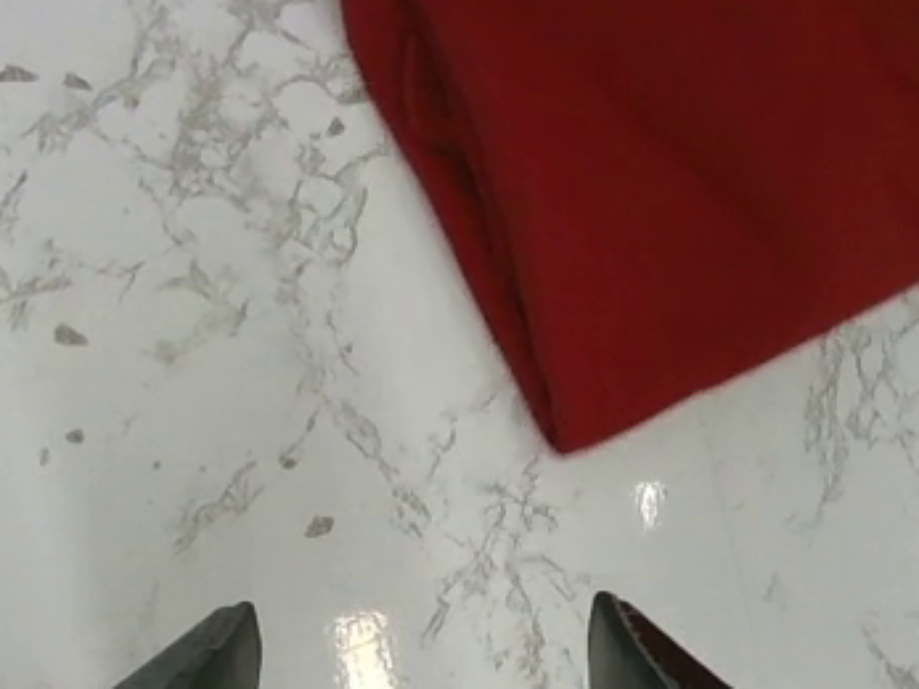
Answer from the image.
**quick check: the red cloth near (666, 83) left or right of the tool tip
a. left
b. right**
b. right

**Please estimate how far the red cloth near (666, 83) lies ahead of the gripper tips along its pointing axis.
a. 18.5 cm
b. 31.5 cm
c. 6.4 cm
d. 10.9 cm**
b. 31.5 cm

